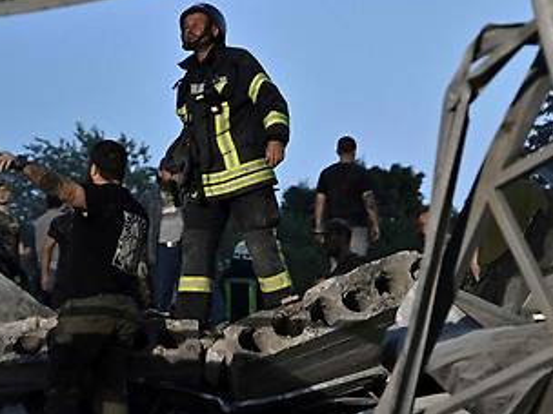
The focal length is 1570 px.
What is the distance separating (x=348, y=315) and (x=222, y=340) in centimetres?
75

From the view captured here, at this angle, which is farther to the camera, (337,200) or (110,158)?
(337,200)

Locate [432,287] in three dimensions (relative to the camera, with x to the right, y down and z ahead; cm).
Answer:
(45, 23, 455)

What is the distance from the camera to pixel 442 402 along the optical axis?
4.73 meters

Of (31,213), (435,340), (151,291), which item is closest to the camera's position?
(435,340)

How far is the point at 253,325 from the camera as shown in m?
9.21

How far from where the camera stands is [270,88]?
29.9 ft

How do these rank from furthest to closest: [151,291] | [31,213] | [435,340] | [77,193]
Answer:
[31,213] → [151,291] → [77,193] → [435,340]

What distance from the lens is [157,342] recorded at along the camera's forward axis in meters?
9.22

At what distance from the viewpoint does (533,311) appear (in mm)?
6129

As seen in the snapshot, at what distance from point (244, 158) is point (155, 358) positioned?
1.28 metres

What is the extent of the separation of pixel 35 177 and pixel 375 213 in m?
5.15

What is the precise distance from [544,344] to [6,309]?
724 cm

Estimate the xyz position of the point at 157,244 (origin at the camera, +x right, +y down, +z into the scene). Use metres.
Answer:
(-0.89, 0.28, 11.68)

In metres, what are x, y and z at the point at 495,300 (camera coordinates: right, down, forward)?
(1.17, 0.50, 8.45)

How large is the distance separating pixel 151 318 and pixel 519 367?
4.97 metres

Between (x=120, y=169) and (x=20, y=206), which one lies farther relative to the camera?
(x=20, y=206)

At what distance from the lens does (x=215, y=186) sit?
9.22 metres

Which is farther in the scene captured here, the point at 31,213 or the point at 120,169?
the point at 31,213

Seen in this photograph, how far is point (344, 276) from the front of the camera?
31.0 ft

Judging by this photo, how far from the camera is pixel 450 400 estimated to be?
180 inches

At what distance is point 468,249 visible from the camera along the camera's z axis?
464cm

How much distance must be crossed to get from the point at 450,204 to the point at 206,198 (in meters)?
4.93
